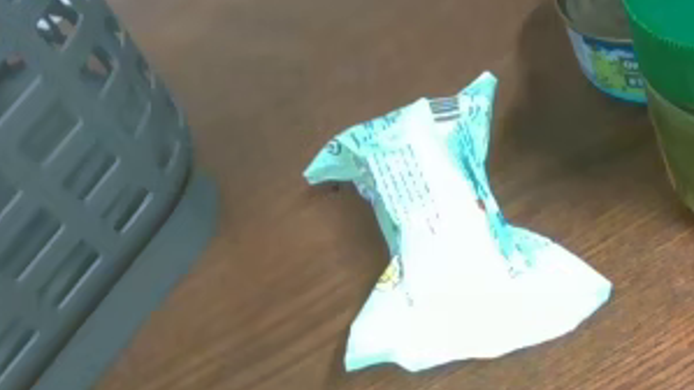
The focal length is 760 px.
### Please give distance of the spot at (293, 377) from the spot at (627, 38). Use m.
0.170 m

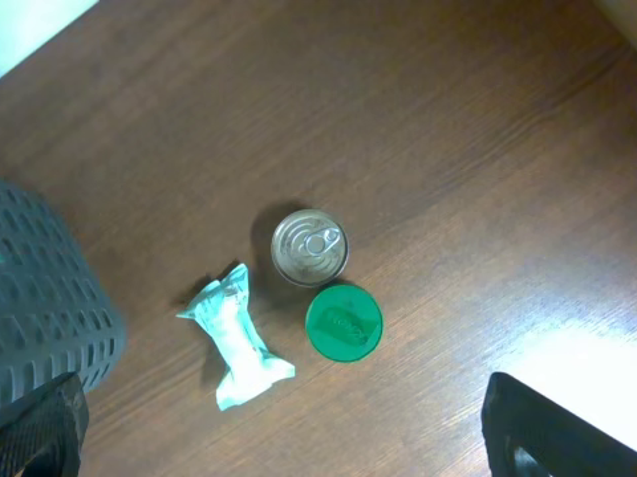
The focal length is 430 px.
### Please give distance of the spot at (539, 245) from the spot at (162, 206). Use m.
0.397 m

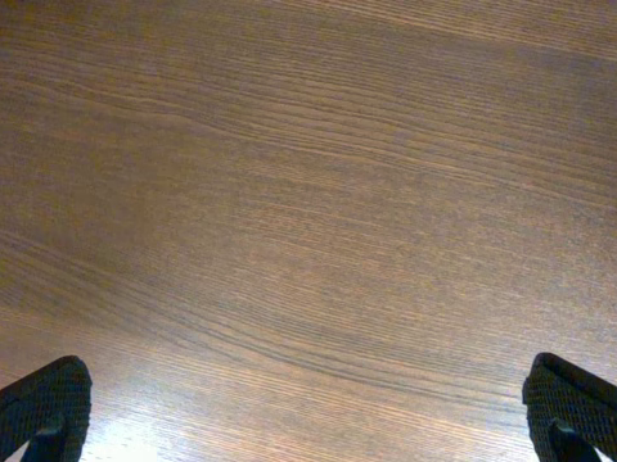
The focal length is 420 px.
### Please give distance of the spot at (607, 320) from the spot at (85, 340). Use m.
0.398 m

